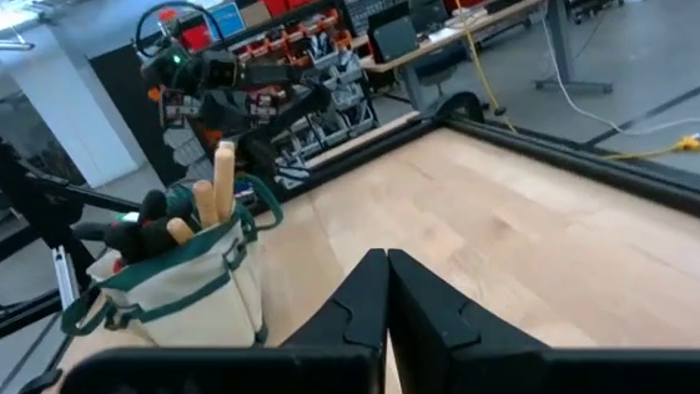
delta depth the spot at pixel (590, 87) vs the spot at pixel (80, 357)? Reply in plain English.
By about 2.3 m.
delta depth the spot at pixel (646, 54) vs the spot at pixel (419, 190)? Reply in plain English.
By about 2.4 m.
delta depth the spot at pixel (358, 39) vs the spot at pixel (628, 337)? Reply in plain English.
By about 2.1 m.
delta depth the spot at pixel (275, 40) vs the bag at (174, 286)? Reply in plain English.
By about 1.9 m.
what's the real distance the bag at (174, 286) to the spot at pixel (646, 54)
Reply in plain English.
Approximately 3.8 m.
Let me check the distance from the spot at pixel (80, 357) to the spot at pixel (628, 337). Reply in plain English.
Just about 0.7 m.
Distance of the spot at pixel (419, 190) relative to the spot at pixel (590, 87)? Reply in plain English.
I get 2.9 m.
